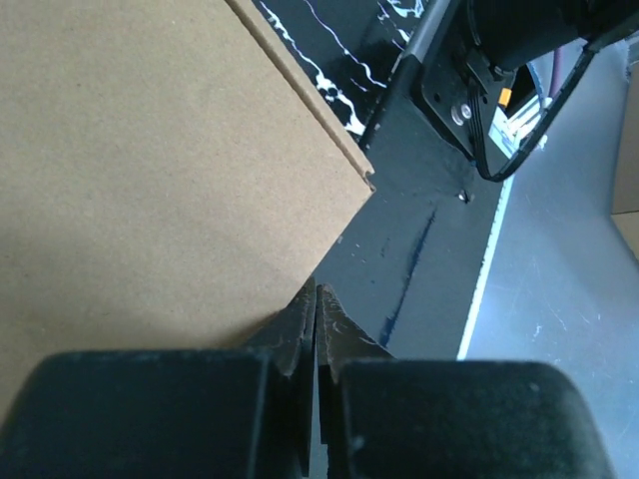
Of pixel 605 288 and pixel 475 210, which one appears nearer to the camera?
pixel 475 210

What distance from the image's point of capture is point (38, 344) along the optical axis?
8.0 cm

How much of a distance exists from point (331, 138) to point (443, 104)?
15.5 centimetres

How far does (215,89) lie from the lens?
103 mm

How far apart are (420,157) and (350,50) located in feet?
0.248

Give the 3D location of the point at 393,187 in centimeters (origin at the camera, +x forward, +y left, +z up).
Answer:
(22.7, -4.2, 3.3)

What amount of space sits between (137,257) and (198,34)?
0.060 m

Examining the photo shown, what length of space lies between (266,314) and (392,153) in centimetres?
15.1

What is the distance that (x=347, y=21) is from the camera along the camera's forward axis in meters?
0.223

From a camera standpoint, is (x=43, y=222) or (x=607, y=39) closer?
(x=43, y=222)

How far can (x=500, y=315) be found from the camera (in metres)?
0.274

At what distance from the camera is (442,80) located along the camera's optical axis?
9.90 inches

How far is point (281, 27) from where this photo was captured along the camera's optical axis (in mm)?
195

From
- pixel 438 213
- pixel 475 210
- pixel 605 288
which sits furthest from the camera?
pixel 605 288

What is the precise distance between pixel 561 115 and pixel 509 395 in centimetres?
42.8

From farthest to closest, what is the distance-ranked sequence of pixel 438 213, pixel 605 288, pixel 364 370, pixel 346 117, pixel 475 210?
pixel 605 288, pixel 475 210, pixel 438 213, pixel 346 117, pixel 364 370

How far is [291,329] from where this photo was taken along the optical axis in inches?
3.64

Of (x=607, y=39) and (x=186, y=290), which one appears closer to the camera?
(x=186, y=290)

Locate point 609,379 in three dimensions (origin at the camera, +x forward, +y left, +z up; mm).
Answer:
(368, -276, -130)

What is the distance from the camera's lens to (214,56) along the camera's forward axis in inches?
4.07

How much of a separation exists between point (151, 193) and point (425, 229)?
17.8 centimetres

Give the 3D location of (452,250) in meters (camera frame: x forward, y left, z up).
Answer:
(0.249, -0.084, -0.005)

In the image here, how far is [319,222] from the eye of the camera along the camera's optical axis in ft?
0.406
